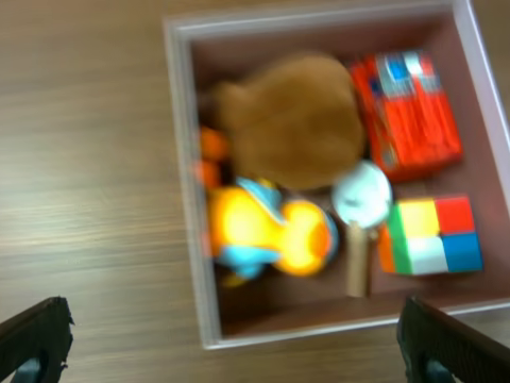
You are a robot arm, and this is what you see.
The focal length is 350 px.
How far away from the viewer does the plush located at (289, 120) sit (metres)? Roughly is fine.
0.22 metres.
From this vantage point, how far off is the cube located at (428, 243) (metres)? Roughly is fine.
Approximately 0.23 metres.
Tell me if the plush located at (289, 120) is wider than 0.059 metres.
yep
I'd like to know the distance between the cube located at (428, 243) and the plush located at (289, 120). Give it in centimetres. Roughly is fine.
It comes to 12 centimetres.
